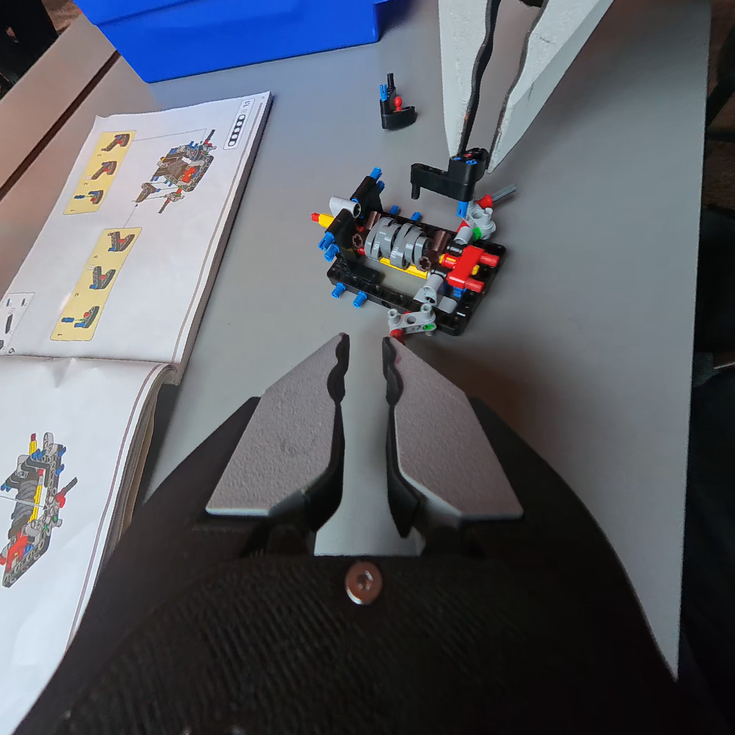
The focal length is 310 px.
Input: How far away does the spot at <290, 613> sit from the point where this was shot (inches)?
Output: 2
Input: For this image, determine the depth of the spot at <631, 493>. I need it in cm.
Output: 13
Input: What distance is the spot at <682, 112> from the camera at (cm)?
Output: 18
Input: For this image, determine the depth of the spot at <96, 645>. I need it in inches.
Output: 2
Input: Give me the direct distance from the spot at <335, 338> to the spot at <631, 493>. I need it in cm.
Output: 14
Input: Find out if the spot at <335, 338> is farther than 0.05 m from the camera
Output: Yes
